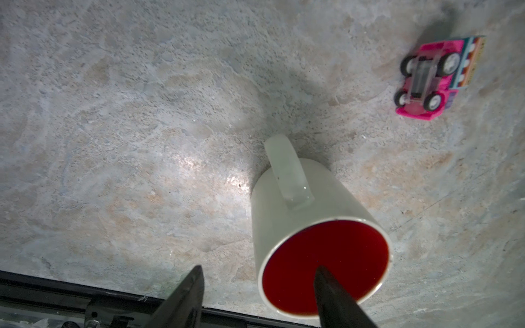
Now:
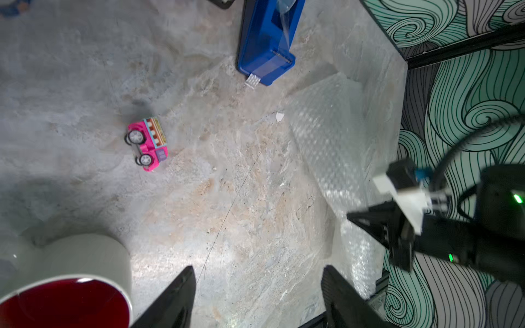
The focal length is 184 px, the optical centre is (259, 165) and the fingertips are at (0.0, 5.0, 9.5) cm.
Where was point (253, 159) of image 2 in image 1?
[520, 147]
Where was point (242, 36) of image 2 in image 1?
out of view
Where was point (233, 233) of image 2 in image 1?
[423, 226]
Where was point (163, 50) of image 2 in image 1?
out of view
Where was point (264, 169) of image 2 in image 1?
[521, 168]
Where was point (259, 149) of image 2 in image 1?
out of view
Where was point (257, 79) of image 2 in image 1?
out of view
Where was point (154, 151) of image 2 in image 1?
[448, 93]
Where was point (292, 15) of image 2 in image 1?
out of view
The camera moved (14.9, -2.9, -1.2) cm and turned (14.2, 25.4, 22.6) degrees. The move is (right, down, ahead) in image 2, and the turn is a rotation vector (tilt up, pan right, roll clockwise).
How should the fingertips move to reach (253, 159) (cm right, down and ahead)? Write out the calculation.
Match in image 1: (520, 147)
Lens distortion: small
Without the rotation = (520, 147) rotated by (-14.2, -25.4, -22.6) degrees = (351, 139)
Parallax in x = 351 - 253 = 98 px
Pixels from centre = 351 - 259 = 92 px
Depth = (focal length * move right - pixels from centre * move ahead) / parallax = (184 * 14.9 - 92 * (-1.2)) / 98 = (2741.6 - (-110.4)) / 98 = 2852 / 98 = 29.1 cm
Right of the camera = (x - centre x) * depth / focal length = (253 - 259) * 29.1 / 184 = -0.9 cm
Down from the camera = (y - centre y) * depth / focal length = (159 - 165) * 29.1 / 184 = -0.9 cm
Offset = (right, down, depth) - fingertips = (-0.9, -0.9, 29.1) - (0.0, 5.0, 9.5) = (-0.9, -5.9, 19.6) cm
Between the fingers? no
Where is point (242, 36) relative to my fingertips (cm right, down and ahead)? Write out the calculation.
Match in image 1: out of view, so can't triangulate
Depth ≈ 25.0 cm
Right of the camera ≈ -2.3 cm
Down from the camera ≈ -16.5 cm
Offset = (right, down, depth) - fingertips = (-2.3, -16.5, 25.0) - (0.0, 5.0, 9.5) = (-2.3, -21.5, 15.5) cm
Between the fingers? no
